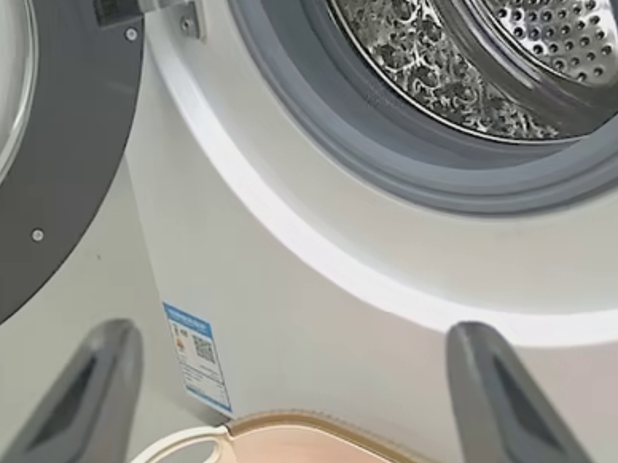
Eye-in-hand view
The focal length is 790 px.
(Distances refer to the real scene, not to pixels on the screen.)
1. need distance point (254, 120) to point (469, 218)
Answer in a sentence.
Going straight from point (254, 120) to point (469, 218) covers 16 cm.
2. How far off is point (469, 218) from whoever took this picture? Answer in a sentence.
The picture puts point (469, 218) at a depth of 47 cm.
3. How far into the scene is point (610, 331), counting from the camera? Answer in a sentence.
The estimated depth of point (610, 331) from the camera is 42 cm.
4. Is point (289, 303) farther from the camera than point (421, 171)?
yep
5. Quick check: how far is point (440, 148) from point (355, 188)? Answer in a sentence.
Point (355, 188) lies at a distance from point (440, 148) of about 6 cm.
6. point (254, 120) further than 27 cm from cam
yep
